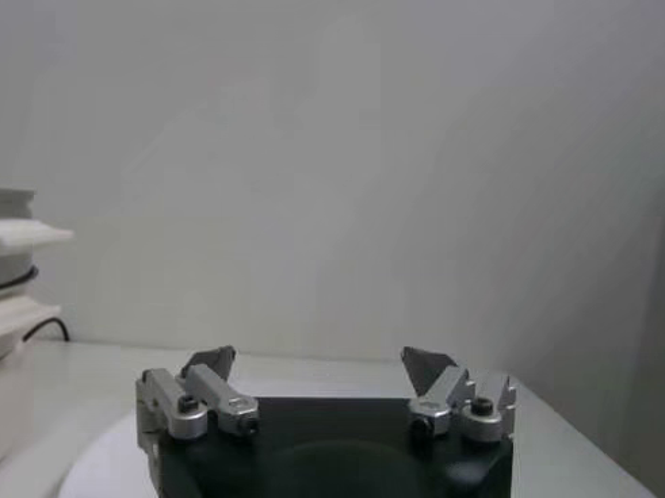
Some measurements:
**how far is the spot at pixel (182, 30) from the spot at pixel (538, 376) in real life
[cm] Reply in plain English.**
The segment joining the spot at pixel (538, 376) and the spot at pixel (182, 30) has a length of 68.7 cm.

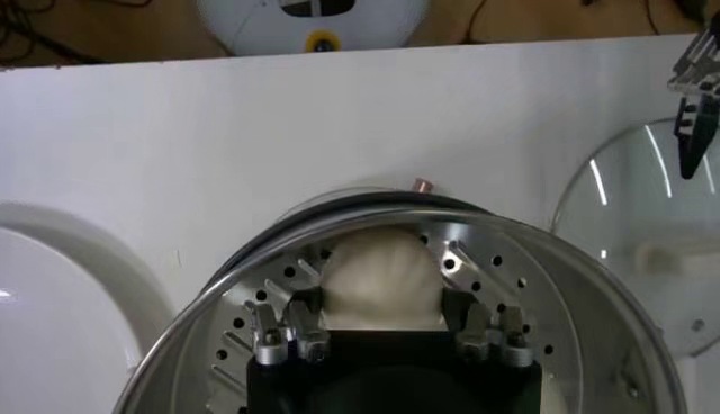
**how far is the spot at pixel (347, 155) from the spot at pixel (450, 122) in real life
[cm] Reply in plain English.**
The segment joining the spot at pixel (450, 122) and the spot at pixel (347, 155) has a length of 11.3 cm.

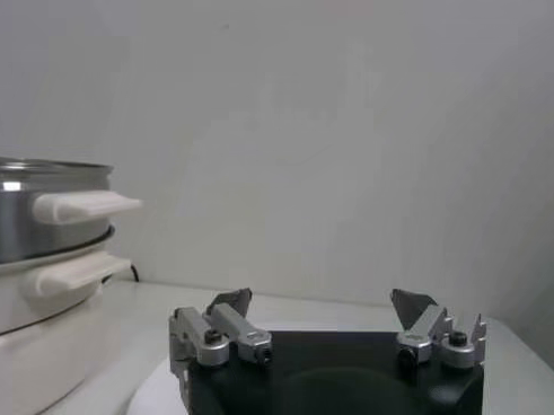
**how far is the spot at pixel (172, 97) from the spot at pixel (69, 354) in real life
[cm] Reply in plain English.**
The segment joining the spot at pixel (69, 354) and the spot at pixel (172, 97) has a length of 44.7 cm.

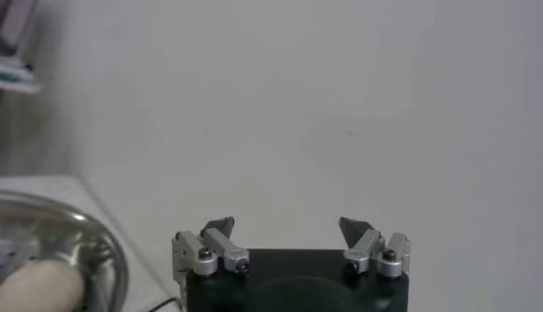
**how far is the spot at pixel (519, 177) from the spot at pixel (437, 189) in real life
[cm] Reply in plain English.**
The segment joining the spot at pixel (437, 189) and the spot at pixel (519, 177) has a length of 7.2 cm.

